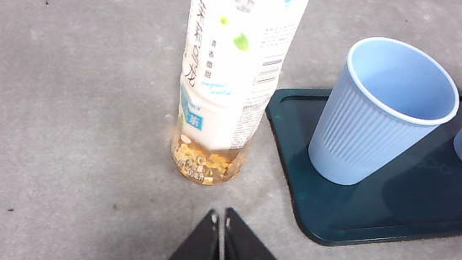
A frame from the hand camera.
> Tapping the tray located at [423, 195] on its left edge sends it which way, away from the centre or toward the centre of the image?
away from the centre
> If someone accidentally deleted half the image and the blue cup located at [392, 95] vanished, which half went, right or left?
right
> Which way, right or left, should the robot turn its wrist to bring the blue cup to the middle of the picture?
right
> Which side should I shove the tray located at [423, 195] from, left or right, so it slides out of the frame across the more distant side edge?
right
